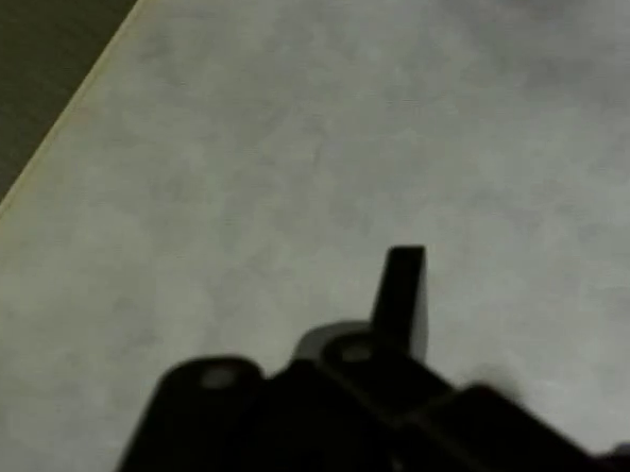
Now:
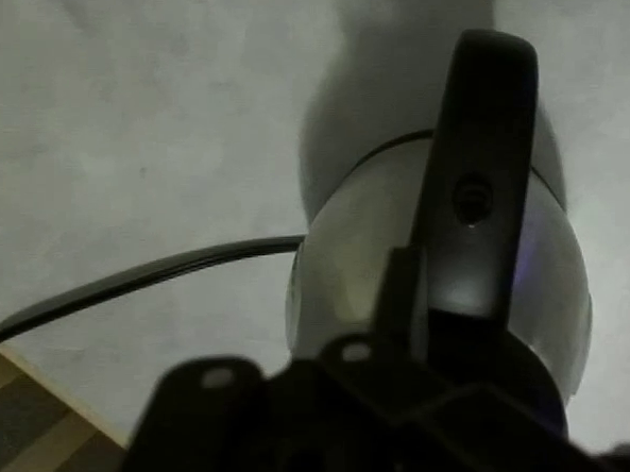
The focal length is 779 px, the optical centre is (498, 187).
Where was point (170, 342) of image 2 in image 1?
out of view
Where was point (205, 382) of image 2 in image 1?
on the gripper
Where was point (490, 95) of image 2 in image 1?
out of view
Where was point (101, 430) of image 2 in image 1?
out of view
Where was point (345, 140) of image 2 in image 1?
out of view
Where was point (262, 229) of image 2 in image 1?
out of view
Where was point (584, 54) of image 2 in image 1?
out of view
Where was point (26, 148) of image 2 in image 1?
out of view
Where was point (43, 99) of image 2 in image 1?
out of view
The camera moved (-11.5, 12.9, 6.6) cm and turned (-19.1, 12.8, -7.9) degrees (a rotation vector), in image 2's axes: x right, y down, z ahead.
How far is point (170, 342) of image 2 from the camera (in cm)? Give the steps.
Same point in image 1: out of view, so can't triangulate
Depth by eye ≈ 51.9 cm
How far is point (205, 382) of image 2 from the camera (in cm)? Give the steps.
Same point in image 1: it moves with the camera, so can't triangulate
Depth by eye ≈ 10.4 cm
